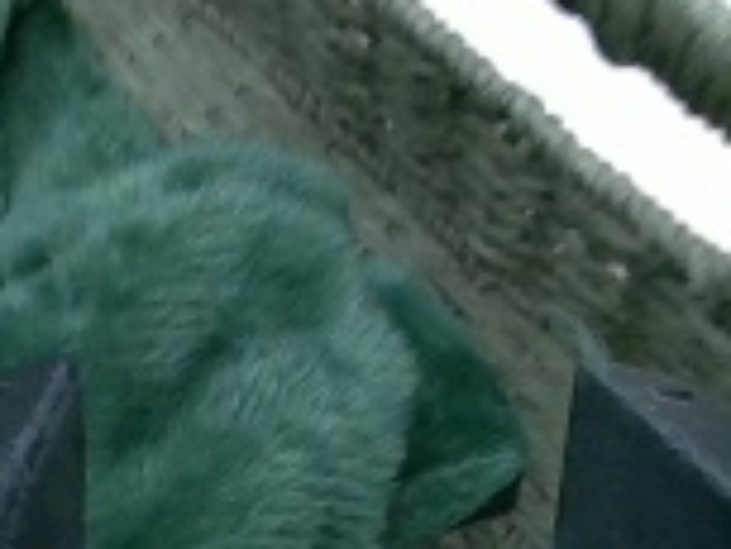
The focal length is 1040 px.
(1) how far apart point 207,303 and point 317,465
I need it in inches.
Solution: 1.4 inches.
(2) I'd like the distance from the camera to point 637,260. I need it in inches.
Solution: 6.9 inches.
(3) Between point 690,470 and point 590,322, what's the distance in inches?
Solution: 5.0 inches.
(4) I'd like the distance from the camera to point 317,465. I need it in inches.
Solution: 6.7 inches.
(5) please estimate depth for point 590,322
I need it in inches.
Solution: 8.3 inches.
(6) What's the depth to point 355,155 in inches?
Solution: 9.5 inches.
